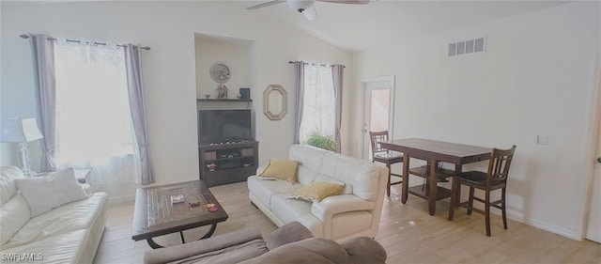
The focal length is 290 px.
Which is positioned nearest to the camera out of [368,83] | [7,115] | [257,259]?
[257,259]

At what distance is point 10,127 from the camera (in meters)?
2.91

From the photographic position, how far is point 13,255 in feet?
6.26

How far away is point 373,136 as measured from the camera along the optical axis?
488 centimetres

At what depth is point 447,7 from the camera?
355cm

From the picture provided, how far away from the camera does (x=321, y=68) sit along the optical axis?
5.77m

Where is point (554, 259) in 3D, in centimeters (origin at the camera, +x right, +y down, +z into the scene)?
(235, 118, 265)

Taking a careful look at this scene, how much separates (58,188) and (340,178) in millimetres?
2749

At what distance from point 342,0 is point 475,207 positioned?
328cm

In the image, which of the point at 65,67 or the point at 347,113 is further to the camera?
the point at 347,113

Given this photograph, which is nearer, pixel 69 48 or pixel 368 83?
pixel 69 48

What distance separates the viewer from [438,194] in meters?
3.89

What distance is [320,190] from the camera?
9.30ft

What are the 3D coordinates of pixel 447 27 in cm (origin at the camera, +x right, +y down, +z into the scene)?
(209, -148, 408)

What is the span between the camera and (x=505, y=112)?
11.7 ft

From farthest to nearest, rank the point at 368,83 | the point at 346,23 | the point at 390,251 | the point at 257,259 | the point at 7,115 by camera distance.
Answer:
the point at 368,83 > the point at 346,23 > the point at 7,115 > the point at 390,251 > the point at 257,259

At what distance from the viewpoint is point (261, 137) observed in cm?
531

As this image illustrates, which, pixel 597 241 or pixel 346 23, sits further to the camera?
pixel 346 23

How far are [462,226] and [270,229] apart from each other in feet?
7.27

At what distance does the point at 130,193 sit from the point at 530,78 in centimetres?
548

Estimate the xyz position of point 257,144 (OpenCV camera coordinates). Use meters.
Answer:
(-0.79, 0.22, 5.28)

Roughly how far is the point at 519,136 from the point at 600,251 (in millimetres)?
1320

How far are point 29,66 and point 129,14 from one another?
1.34 m
